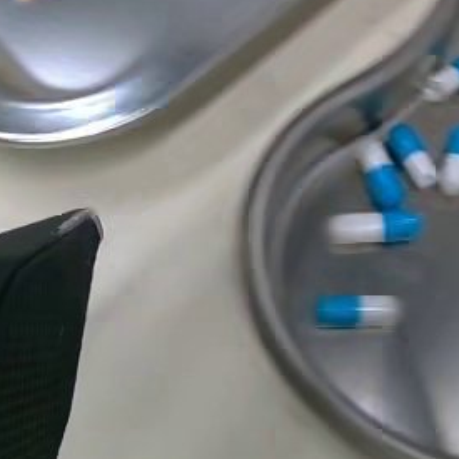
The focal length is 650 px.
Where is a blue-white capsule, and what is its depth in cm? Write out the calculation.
Pixel: (339, 312)
Edges: (316, 312), (401, 312)
Apparent size = 401 - 316 = 85 px
True size ~ 2.2 cm
Depth = focal length * true size / apparent size = 650 * 2.2 / 85 = 16.8 cm
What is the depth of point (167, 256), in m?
0.176
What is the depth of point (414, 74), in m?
0.179
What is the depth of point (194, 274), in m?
0.174
